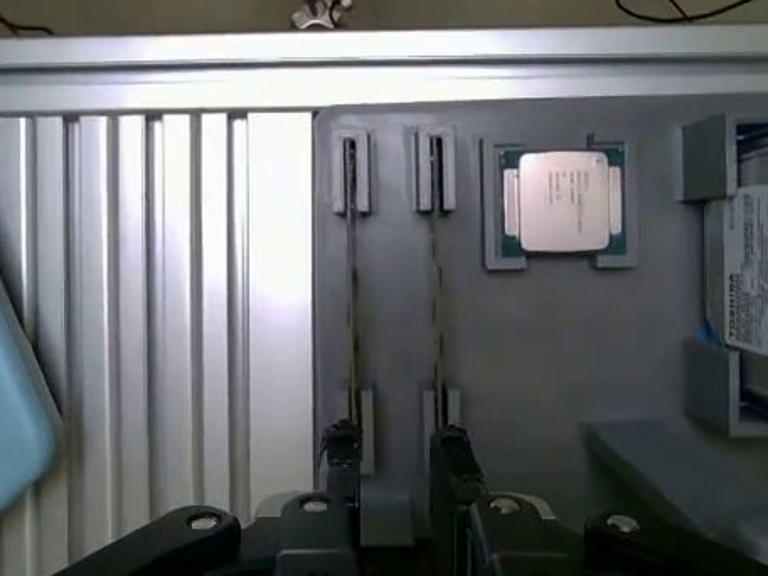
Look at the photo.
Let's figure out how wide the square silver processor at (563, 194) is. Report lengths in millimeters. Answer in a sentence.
A grasp on the square silver processor at (563, 194) requires a jaw opening of about 48 mm.
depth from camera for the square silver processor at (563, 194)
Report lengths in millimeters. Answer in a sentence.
In camera coordinates, the square silver processor at (563, 194) has a depth of 276 mm.
